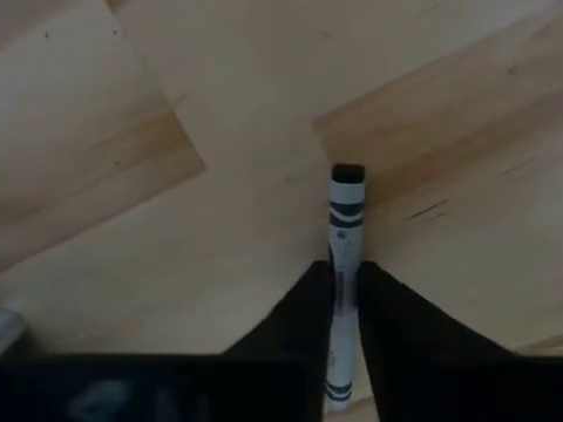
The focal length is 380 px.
lens-to-point at <323, 361> distance: 7 cm
distance camera to the point at <500, 102>: 8 cm
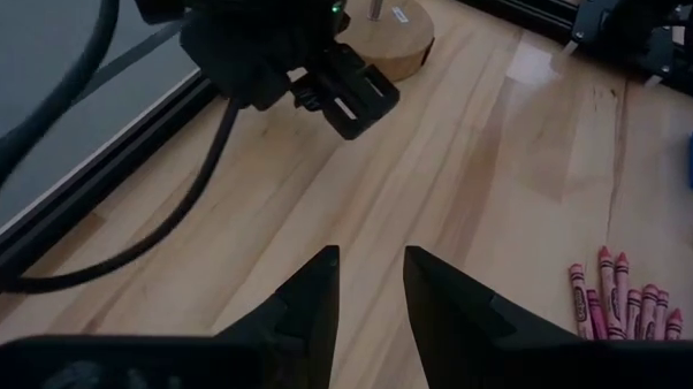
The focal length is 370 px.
lens-to-point at <472, 143> distance: 38 cm
distance camera to the point at <298, 376>: 5 cm
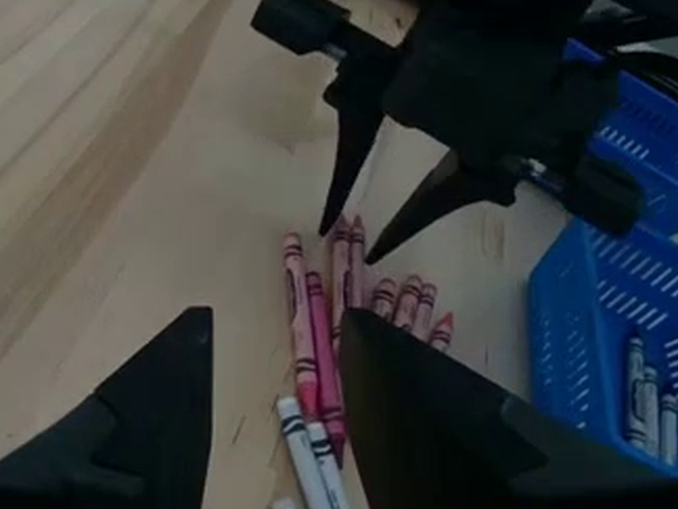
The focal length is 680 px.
lens-to-point at <520, 346> distance: 38 cm
distance camera to the point at <450, 82>: 24 cm
